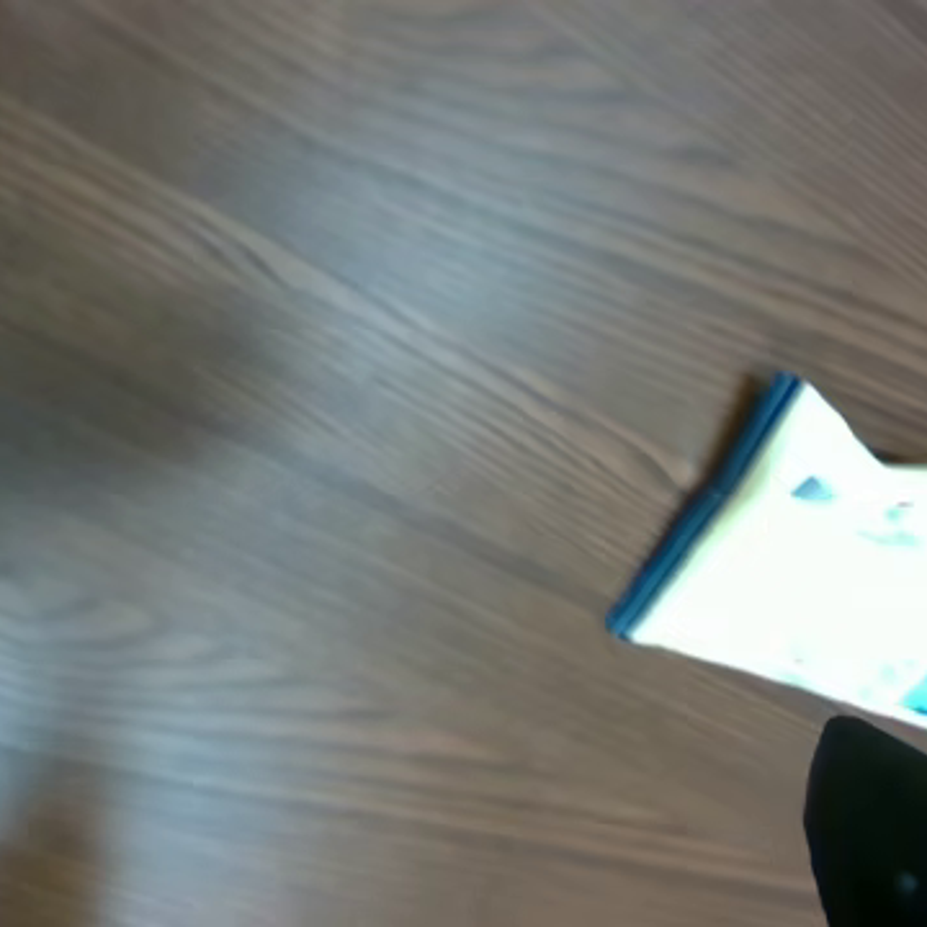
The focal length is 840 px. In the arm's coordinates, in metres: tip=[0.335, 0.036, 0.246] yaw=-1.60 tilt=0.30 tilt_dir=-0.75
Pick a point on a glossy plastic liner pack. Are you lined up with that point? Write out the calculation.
Glossy plastic liner pack: at (863, 578)
Spot straight below the gripper: (235, 403)
Error right in the picture ≈ 0.296 m
Error up in the picture ≈ -0.088 m
Picture right, in the arm's axes = (cos(yaw), sin(yaw)) = (cos(-1.60), sin(-1.60)) = (-0.029, -1.000)
Picture up, in the arm's axes = (-sin(yaw), cos(yaw)) = (1.000, -0.029)
Move = error right × picture right + error up × picture up = 0.296 × (-0.029, -1.000) + (-0.088) × (1.000, -0.029) = (-0.097, -0.293) m
Goal = tip + move = (0.335, 0.036) + (-0.097, -0.293) = (0.238, -0.257) m
Length of the move = √((-0.097)² + (-0.293)²) = 0.309 m
Lined up (within 0.02 m)? 0.309 ≥ 0.02, so no
